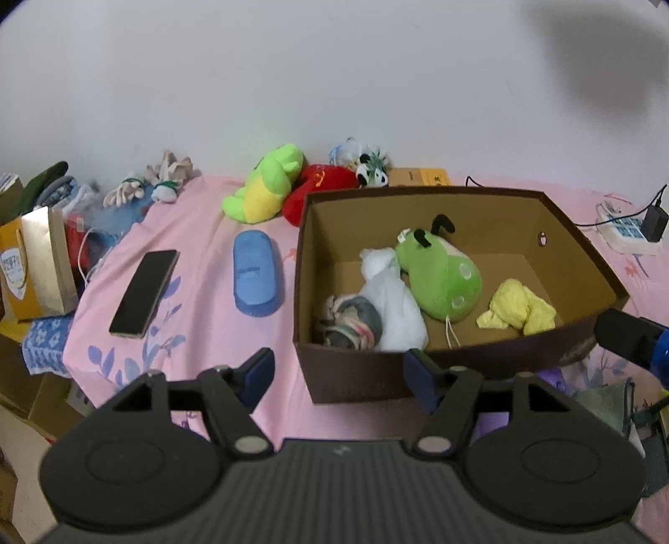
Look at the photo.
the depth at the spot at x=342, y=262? Approx. 416 mm
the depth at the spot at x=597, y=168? Approx. 518 mm
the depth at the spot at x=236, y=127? Approx. 557 mm
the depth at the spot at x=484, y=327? Approx. 328 mm
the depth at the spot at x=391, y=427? Approx. 258 mm
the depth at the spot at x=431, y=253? Approx. 318 mm
